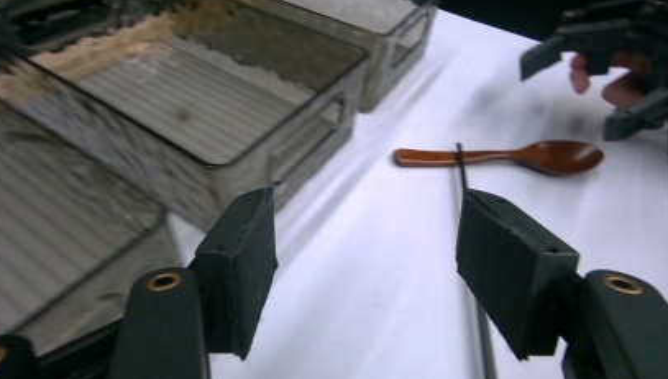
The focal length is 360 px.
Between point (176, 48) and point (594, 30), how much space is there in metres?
0.39

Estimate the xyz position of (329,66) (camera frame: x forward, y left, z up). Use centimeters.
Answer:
(28.2, 0.4, 9.7)

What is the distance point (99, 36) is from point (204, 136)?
15.9 centimetres

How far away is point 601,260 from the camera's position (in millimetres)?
250

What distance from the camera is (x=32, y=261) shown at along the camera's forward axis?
0.21m

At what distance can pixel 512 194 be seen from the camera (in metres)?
0.28

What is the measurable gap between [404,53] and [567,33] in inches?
5.38

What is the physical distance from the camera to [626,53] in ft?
0.94

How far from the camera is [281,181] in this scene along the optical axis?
22.8 centimetres

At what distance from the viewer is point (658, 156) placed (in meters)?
0.33

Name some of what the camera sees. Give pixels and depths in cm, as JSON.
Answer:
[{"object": "chopstick", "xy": [462, 168], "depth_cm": 29.1}]

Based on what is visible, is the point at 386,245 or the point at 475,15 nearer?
the point at 386,245

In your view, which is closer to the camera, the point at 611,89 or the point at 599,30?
the point at 599,30

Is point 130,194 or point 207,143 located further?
point 207,143

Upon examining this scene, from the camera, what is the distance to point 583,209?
28.1cm

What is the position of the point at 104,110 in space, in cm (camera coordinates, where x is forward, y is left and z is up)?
(19.4, 12.6, 4.3)

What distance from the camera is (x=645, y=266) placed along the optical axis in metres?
0.25

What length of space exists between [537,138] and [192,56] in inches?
13.85
